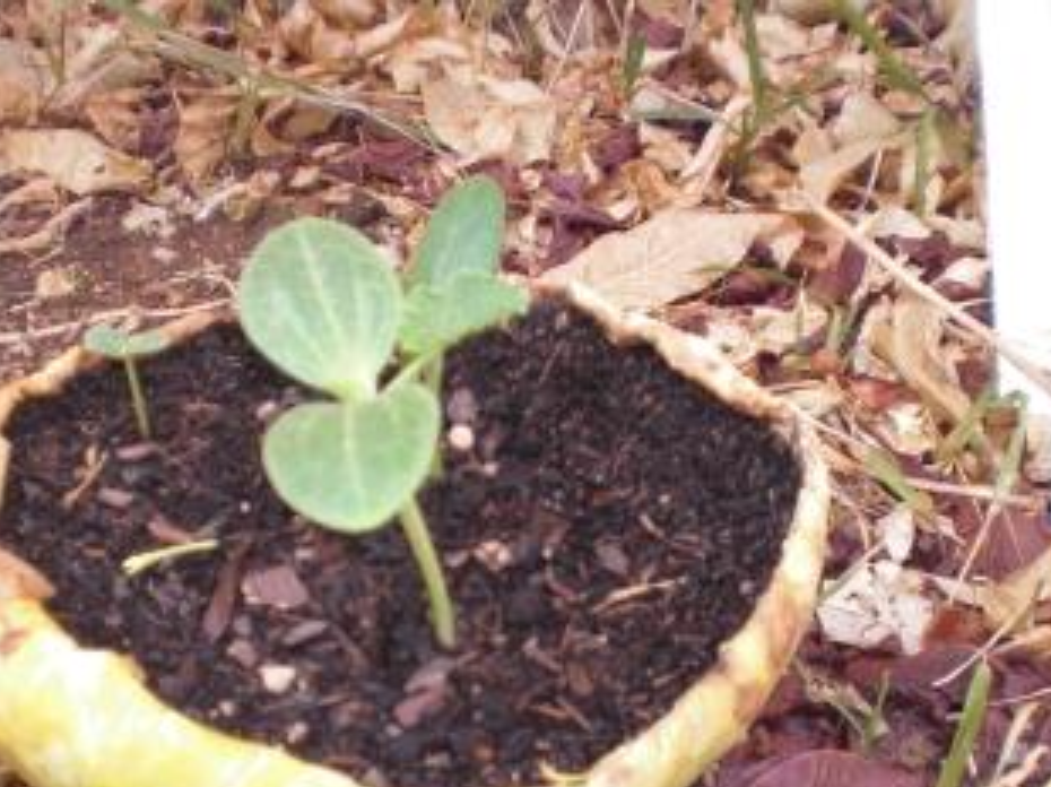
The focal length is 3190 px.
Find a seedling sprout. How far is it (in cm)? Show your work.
Pixel: (354, 351)
Edge pixels: (435, 636), (455, 188)
Size in the image = √((455 - 435)² + (636 - 188)²) = 448 px
Real size ≈ 7.9 cm
Distance from the camera = focal length · real size / size in the image = 3190 · 7.9 / 448 = 56.3 cm
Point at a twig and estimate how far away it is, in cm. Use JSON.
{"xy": [49, 330], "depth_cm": 79.5}
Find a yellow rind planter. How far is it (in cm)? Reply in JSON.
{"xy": [262, 781], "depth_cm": 56.4}
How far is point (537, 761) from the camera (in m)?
0.580
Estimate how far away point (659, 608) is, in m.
0.606
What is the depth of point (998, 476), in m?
0.729
